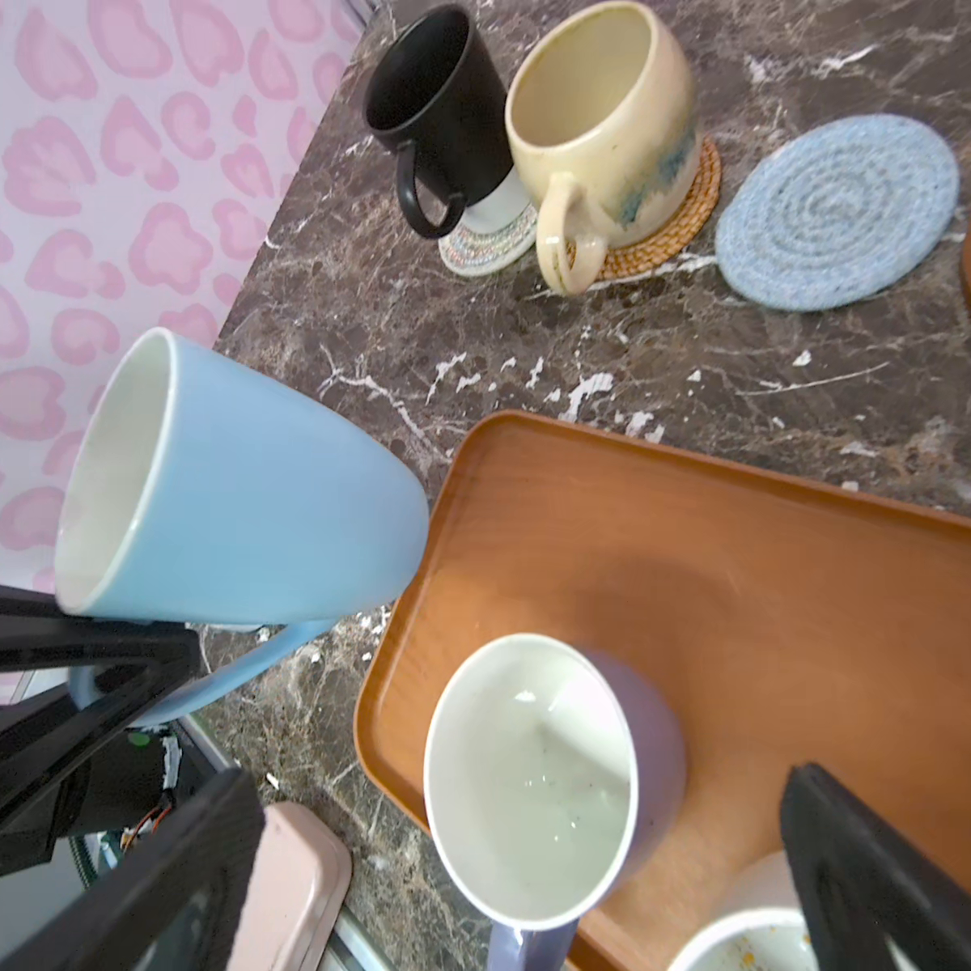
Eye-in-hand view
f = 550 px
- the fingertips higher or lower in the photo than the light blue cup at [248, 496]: Lower
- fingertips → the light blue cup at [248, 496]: 108 mm
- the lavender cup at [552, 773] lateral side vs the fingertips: Right
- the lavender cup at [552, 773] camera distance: 261 mm
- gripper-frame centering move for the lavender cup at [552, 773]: 19 mm right and 145 mm down
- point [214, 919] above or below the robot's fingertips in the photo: Below
